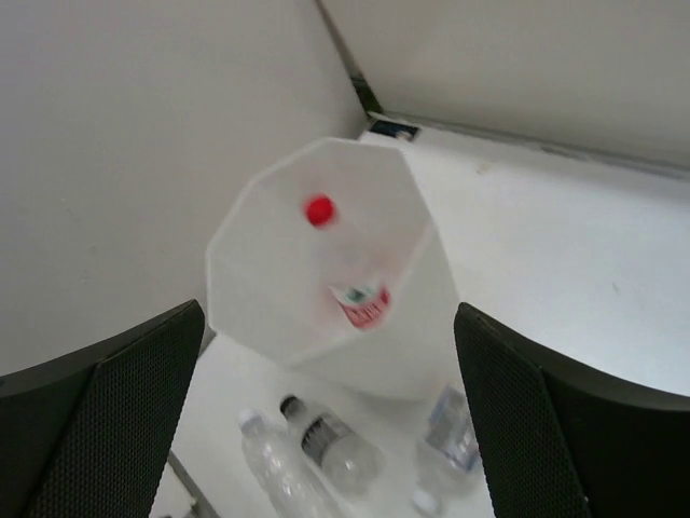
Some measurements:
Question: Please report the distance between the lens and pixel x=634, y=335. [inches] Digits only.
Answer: 18.6

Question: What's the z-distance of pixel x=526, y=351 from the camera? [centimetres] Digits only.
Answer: 9.9

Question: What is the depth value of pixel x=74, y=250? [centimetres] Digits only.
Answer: 56.8

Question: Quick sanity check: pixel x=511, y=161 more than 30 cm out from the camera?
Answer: yes

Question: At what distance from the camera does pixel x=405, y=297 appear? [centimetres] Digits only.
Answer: 30.5

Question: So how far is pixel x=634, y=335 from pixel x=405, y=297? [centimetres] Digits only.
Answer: 33.2

